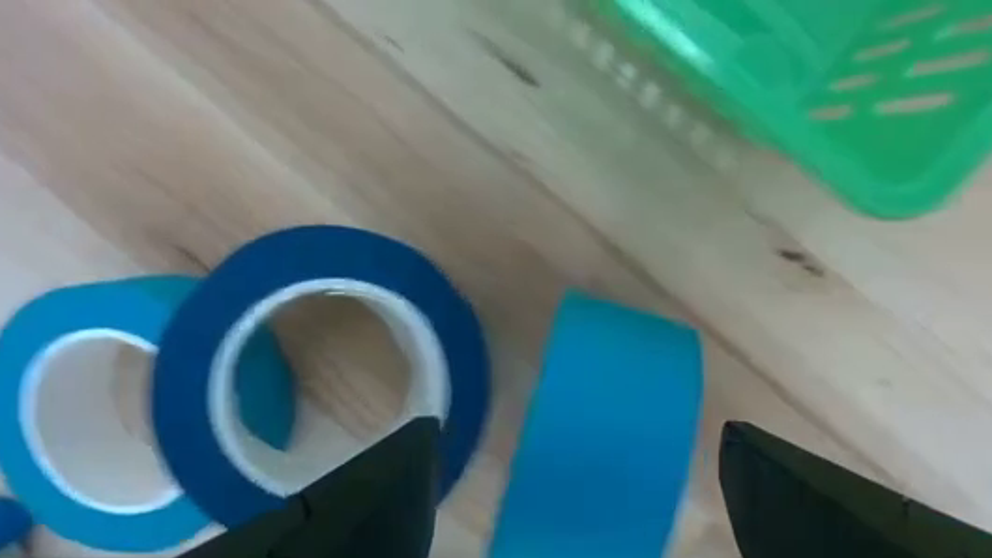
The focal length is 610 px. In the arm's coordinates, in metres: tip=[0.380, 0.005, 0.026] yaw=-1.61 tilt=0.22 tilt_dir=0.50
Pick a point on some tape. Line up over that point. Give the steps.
Tape: pixel (594, 459)
Spot straight below the gripper: (584, 444)
Offset right in the picture: about 0.002 m
Offset up in the picture: about 0.000 m
Picture right, in the arm's axes = (cos(yaw), sin(yaw)) = (cos(-1.61), sin(-1.61)) = (-0.039, -0.999)
Picture up, in the arm's axes = (-sin(yaw), cos(yaw)) = (0.999, -0.039)
Move = offset right * picture right + offset up * picture up = 0.002 * (-0.039, -0.999) + 0.000 * (0.999, -0.039) = (0.000, -0.002) m
Target = tip + move = (0.380, 0.005) + (0.000, -0.002) = (0.380, 0.003) m
Length of the move = sqrt(0.000^2 + (-0.002)^2) = 0.002 m
Lined up to begin with (within 0.02 m)? 0.002 < 0.02, so yes
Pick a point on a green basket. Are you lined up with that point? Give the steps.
Green basket: pixel (861, 85)
Spot straight below the gripper: (584, 444)
Offset right in the picture: about 0.050 m
Offset up in the picture: about 0.064 m
Picture right, in the arm's axes = (cos(yaw), sin(yaw)) = (cos(-1.61), sin(-1.61)) = (-0.039, -0.999)
Picture up, in the arm's axes = (-sin(yaw), cos(yaw)) = (0.999, -0.039)
Move = offset right * picture right + offset up * picture up = 0.050 * (-0.039, -0.999) + 0.064 * (0.999, -0.039) = (0.062, -0.052) m
Target = tip + move = (0.380, 0.005) + (0.062, -0.052) = (0.442, -0.047) m
Length of the move = sqrt(0.062^2 + (-0.052)^2) = 0.081 m
Lined up (within 0.02 m)? 0.081 >= 0.02, so no
